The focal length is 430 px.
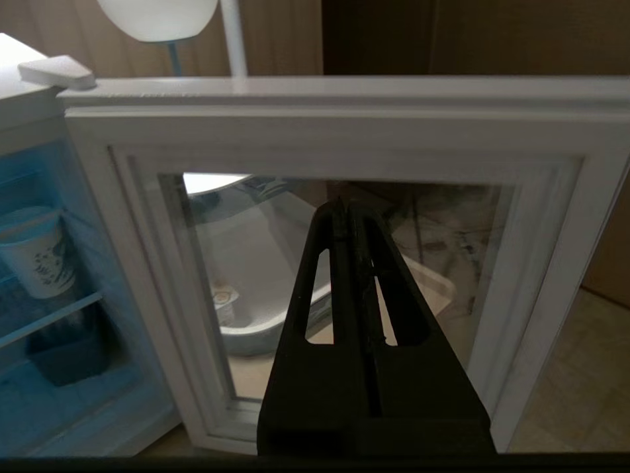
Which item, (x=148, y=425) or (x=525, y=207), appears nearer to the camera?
(x=525, y=207)

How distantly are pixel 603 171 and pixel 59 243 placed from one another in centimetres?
50.4

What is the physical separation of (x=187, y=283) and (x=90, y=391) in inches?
12.44

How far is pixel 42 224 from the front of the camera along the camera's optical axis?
0.454 meters

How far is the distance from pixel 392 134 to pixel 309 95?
0.196ft

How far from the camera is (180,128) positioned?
276mm

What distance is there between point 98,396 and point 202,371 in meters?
0.216

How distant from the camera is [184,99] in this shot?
0.926 feet

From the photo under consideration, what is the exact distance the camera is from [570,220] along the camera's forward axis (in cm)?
29.3

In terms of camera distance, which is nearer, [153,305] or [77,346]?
[153,305]

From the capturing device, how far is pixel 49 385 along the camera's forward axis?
56.8cm

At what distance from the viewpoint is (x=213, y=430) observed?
1.644 feet

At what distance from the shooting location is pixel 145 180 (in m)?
0.309

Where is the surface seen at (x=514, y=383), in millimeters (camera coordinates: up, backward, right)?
(-133, -389, 180)

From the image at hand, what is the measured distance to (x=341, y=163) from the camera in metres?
0.294

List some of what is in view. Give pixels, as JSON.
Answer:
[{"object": "open door", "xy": [547, 262]}]

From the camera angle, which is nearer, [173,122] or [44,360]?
[173,122]

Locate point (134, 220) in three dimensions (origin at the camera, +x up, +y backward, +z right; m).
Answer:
(0.012, -0.326, -0.139)
